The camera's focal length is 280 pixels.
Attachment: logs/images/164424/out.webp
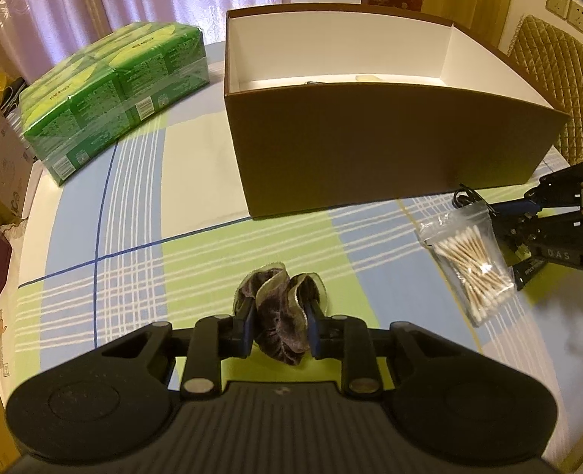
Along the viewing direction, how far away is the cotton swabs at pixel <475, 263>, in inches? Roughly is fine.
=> 7
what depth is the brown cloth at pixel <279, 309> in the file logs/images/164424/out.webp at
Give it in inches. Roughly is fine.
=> 5
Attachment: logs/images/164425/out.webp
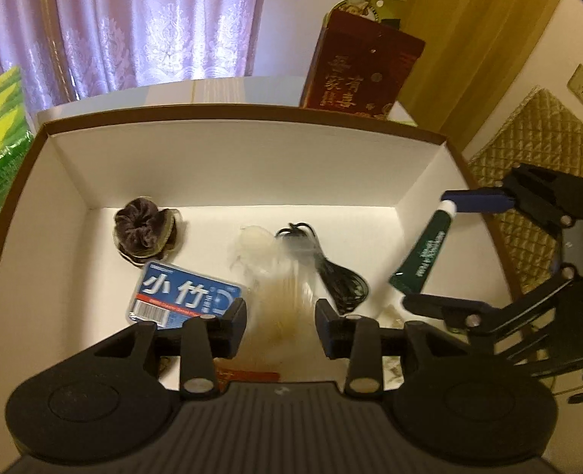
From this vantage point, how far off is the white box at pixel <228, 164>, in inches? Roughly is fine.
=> 9
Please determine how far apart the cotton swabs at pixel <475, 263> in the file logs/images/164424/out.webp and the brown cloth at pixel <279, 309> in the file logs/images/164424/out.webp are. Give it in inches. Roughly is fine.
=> 6
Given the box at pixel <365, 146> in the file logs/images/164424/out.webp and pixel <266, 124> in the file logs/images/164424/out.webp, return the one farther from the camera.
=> box at pixel <365, 146> in the file logs/images/164424/out.webp
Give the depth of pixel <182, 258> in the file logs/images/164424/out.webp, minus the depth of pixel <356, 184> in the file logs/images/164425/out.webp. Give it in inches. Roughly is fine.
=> -2
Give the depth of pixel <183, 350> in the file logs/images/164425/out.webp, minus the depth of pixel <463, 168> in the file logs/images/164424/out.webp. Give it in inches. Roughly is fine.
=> -6
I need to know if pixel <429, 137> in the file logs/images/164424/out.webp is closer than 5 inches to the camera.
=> nope
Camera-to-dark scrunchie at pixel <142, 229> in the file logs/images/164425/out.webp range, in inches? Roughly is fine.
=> 8
